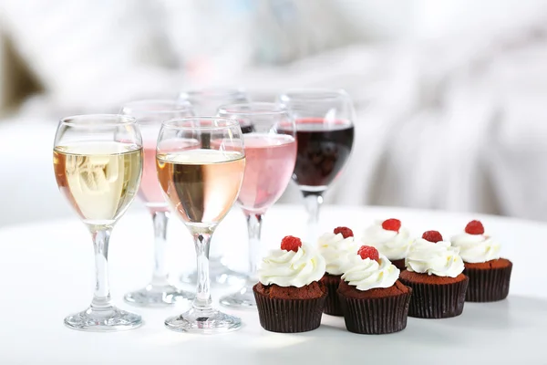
Depth of the chocolate cupcake at x=291, y=288 from the viewer?
Approx. 1.189 m.

From the brown cupcake wrapper at x=437, y=299, how far is the clear glassware at x=98, y=198?
Approx. 0.293 m.

Please tell me the depth of the clear glassware at x=98, y=198 as seen from the camera.
Approx. 1.186 m.

Say how far the wine glass at x=201, y=199 is from the chocolate cupcake at x=291, y=288.
Approx. 0.105 m.

The spot at pixel x=366, y=277 is how far from the spot at pixel x=266, y=290?
Approx. 0.083 m.

please estimate depth for the spot at pixel x=366, y=277
Approx. 1.188 m.

Between the spot at pixel x=60, y=169 and the spot at pixel x=310, y=96, how much farther out is the latter?
Approx. 0.242 m.

